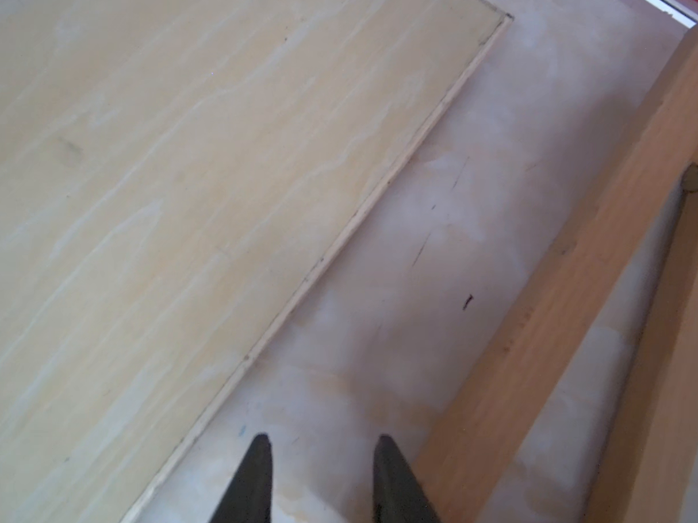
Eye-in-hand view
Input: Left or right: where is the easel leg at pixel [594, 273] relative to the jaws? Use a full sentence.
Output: The easel leg at pixel [594, 273] is positioned to the gripper's right.
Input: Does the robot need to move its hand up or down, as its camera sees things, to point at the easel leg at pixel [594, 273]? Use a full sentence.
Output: For the jaws to point directly at the easel leg at pixel [594, 273], the camera frame direction is up.
